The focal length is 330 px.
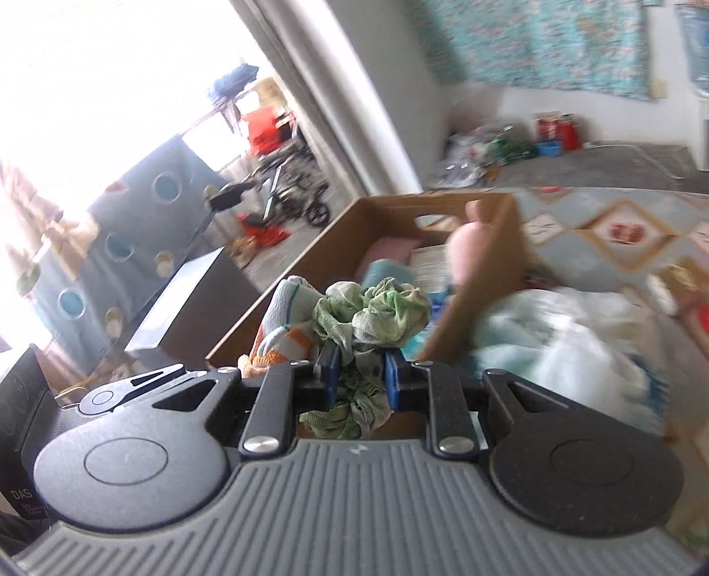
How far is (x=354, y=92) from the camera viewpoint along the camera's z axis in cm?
146.2

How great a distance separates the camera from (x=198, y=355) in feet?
3.825

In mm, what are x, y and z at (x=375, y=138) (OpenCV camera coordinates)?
(85, -680, 1620)

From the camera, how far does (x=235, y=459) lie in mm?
54

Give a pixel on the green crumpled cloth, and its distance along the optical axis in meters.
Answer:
(377, 317), 0.125 meters

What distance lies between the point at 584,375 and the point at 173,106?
273.6 cm

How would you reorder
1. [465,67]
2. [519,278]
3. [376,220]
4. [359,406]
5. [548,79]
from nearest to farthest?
[359,406]
[519,278]
[376,220]
[548,79]
[465,67]

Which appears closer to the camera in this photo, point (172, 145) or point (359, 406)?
point (359, 406)

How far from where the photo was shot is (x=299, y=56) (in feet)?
4.418

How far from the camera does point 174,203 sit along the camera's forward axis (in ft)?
6.898

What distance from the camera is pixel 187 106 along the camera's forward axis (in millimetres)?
2079

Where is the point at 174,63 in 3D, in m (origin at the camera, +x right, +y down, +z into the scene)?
(-1.426, -1.596, 1.902)

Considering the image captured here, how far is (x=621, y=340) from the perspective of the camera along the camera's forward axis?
22.5cm

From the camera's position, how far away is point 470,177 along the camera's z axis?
1609mm

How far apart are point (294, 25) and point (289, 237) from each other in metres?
1.324

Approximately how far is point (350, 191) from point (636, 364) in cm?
175.2

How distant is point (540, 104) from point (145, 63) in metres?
2.693
